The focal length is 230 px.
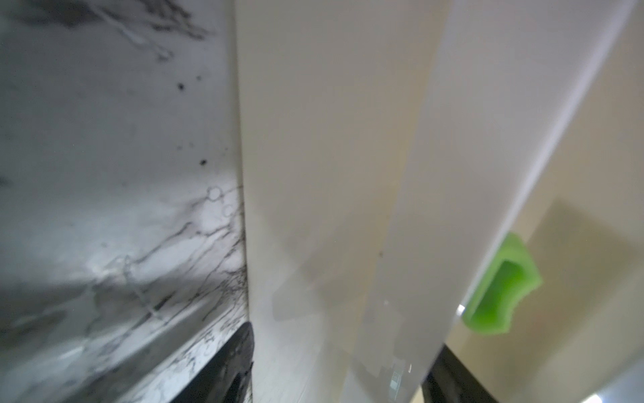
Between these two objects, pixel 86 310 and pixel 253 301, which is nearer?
pixel 86 310

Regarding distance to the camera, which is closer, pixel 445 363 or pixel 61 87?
pixel 61 87

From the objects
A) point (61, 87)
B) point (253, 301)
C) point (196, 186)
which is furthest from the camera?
point (253, 301)

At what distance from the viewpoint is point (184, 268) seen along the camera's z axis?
0.230ft

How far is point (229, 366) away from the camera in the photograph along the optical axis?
7.5cm

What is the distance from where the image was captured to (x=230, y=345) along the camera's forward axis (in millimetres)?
80

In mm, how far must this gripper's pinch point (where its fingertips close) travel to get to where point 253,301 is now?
36

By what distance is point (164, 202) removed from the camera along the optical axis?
59 mm

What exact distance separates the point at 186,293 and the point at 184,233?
2.1 cm

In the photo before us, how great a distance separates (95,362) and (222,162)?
0.189 feet

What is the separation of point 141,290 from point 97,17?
0.058 metres

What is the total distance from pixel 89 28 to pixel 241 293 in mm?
88

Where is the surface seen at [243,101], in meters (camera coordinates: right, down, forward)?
(-0.025, -0.029, 0.067)

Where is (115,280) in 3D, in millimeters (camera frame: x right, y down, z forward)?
(-52, 17, 55)

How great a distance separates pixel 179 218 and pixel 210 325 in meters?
0.049

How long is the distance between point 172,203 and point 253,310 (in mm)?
65

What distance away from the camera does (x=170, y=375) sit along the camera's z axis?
0.263ft

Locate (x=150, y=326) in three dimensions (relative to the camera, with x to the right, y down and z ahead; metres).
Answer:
(-0.053, 0.034, 0.067)

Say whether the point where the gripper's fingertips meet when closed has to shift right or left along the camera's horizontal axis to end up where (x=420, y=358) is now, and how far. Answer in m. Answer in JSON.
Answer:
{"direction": "right", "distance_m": 0.028}

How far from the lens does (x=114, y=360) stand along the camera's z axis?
6.1cm

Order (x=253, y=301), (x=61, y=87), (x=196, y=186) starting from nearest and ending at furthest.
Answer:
(x=61, y=87), (x=196, y=186), (x=253, y=301)

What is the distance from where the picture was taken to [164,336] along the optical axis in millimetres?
72

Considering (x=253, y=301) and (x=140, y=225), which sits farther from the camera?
(x=253, y=301)

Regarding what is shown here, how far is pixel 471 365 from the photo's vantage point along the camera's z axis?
155 millimetres

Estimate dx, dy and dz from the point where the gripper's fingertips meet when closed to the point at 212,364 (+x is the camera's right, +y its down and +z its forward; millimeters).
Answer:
(-37, -3, -23)

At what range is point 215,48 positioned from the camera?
57mm
